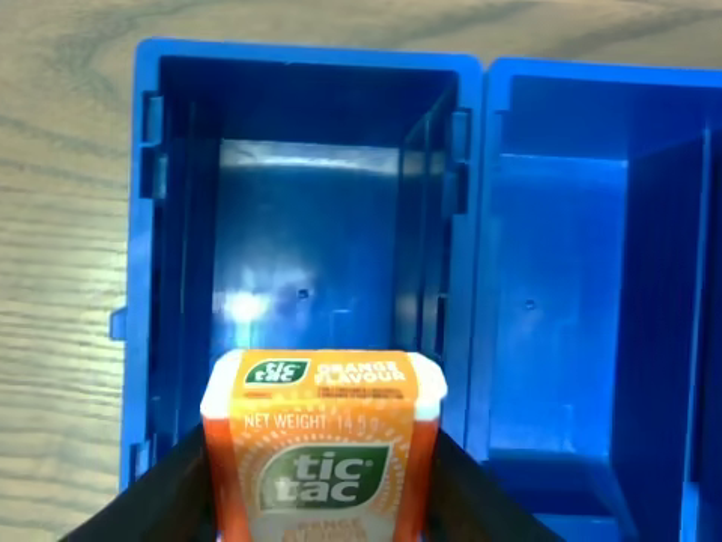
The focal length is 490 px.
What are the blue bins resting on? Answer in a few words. A wood-grain surface
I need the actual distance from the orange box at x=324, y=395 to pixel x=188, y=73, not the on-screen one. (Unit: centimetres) 11.2 centimetres
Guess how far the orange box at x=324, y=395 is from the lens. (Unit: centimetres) 7.9 centimetres
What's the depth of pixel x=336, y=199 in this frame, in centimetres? 21.5 centimetres
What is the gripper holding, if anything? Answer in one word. Box
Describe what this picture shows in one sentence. A small orange-flavour Tic Tac box is held at the bottom of the view, above two empty blue plastic bins standing side by side on a wood-grain surface.
